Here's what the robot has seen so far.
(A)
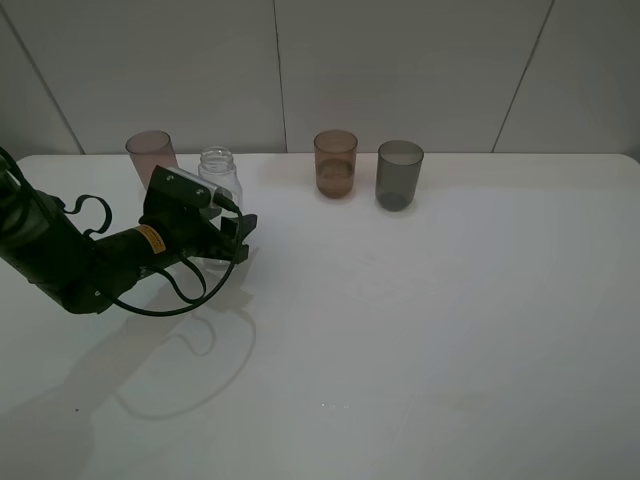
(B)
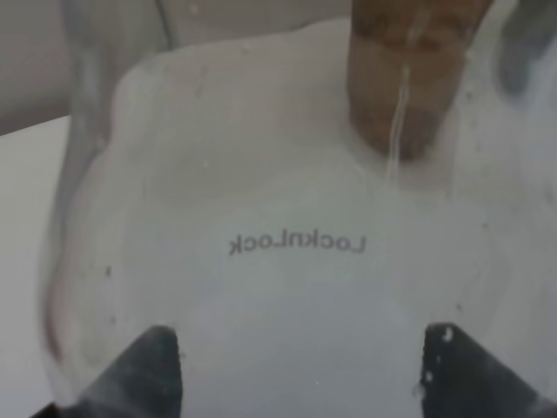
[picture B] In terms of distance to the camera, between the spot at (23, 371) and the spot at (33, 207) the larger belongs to the spot at (33, 207).
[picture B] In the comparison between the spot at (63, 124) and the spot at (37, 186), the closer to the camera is the spot at (37, 186).
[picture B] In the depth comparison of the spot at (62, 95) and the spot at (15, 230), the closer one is the spot at (15, 230).
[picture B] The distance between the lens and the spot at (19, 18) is 255 millimeters.
